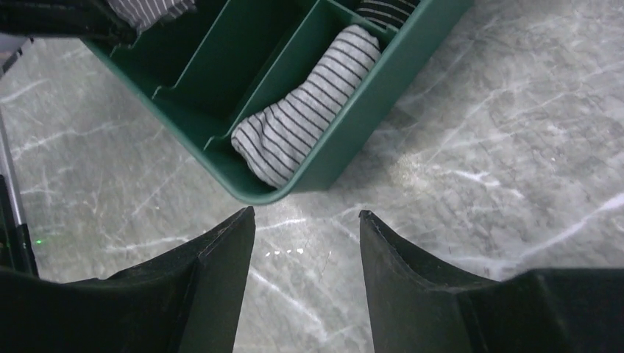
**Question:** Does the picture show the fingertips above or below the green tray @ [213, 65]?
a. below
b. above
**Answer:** a.

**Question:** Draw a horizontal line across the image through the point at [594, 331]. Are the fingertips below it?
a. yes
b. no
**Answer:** b.

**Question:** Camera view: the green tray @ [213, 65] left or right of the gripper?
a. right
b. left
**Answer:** b.

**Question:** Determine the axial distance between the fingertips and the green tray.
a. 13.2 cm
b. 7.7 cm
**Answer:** a.

